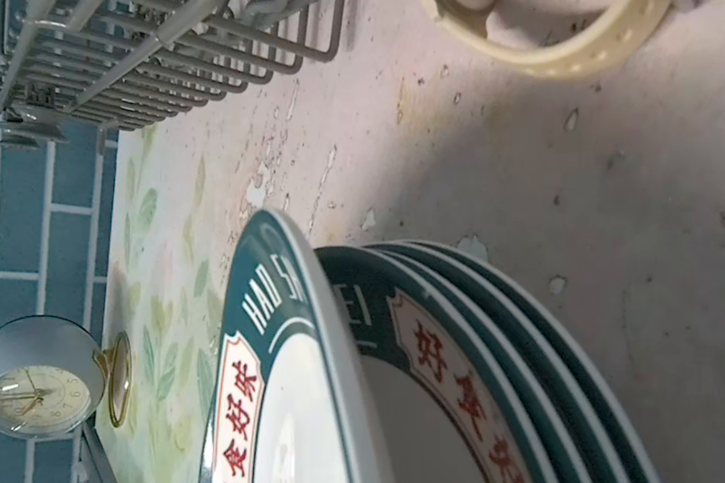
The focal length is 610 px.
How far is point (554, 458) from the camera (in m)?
0.092
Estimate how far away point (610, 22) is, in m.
0.114
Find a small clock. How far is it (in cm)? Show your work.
Location: (39, 375)
Endpoints: (48, 315), (48, 438)
Size in the image = 438 - 315 = 123 px
Actual size ≈ 9.4 cm
Distance from the camera = focal length * actual size / size in the image = 610 * 9.4 / 123 = 46.6 cm
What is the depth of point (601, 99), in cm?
13.4
